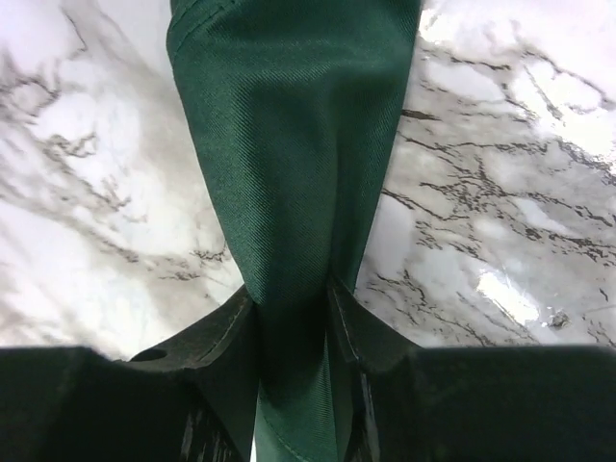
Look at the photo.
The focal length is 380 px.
| front-most of the spot at 356,42, the spot at 128,169 | The spot at 356,42 |
| the spot at 242,28 observed depth | 11.3 cm |
| the spot at 398,139 compared to the spot at 29,159, nearer | The spot at 398,139 |
| range to the spot at 243,235 | 12.2 cm |
| the spot at 398,139 to the spot at 128,169 straight line | 12.2 cm |
